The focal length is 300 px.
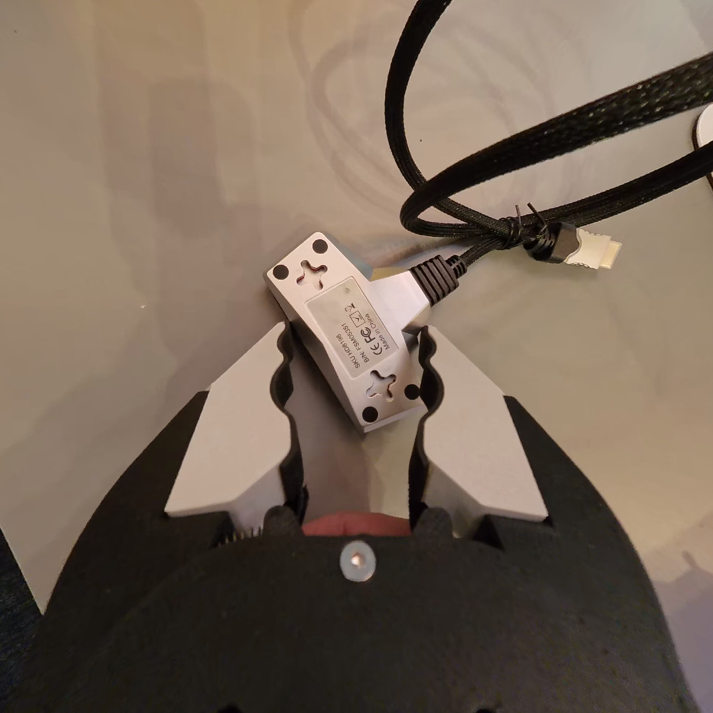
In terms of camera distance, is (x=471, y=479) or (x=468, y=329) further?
(x=468, y=329)

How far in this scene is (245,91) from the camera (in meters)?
0.16

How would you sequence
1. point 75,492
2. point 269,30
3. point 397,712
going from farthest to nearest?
point 269,30 > point 75,492 > point 397,712

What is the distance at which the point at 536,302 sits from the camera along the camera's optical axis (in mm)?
178

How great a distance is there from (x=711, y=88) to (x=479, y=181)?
39 mm

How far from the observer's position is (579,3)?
0.21m

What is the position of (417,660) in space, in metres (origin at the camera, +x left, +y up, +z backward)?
(-0.008, -0.041, -0.040)

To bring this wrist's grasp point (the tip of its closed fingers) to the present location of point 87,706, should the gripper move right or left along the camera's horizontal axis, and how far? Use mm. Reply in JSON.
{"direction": "left", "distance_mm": 33}

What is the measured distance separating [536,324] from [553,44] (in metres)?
0.19

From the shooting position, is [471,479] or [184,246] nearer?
[471,479]

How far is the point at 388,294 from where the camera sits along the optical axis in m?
0.14

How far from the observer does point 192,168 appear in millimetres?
153

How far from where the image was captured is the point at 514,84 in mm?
191

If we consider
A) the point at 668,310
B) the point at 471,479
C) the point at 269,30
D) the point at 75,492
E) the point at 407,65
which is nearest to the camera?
the point at 471,479

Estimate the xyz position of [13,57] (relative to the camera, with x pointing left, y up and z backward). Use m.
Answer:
(0.164, 0.143, -0.143)

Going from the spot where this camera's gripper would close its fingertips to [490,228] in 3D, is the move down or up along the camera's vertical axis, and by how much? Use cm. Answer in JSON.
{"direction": "up", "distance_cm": 5.4}

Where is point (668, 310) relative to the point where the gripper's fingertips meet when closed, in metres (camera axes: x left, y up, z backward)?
(-0.201, 0.015, -0.040)

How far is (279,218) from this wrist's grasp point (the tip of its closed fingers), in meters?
0.07

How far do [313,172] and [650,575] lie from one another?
0.975 ft

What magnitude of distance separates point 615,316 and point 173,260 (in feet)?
0.84

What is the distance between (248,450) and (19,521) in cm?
13.6

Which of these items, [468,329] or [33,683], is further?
[468,329]

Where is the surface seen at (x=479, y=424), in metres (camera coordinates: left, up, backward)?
(-0.033, -0.018, -0.082)

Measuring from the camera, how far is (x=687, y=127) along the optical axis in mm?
211

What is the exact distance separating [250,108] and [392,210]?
93 millimetres

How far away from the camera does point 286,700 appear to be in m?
0.04

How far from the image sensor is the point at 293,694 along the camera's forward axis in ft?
0.12
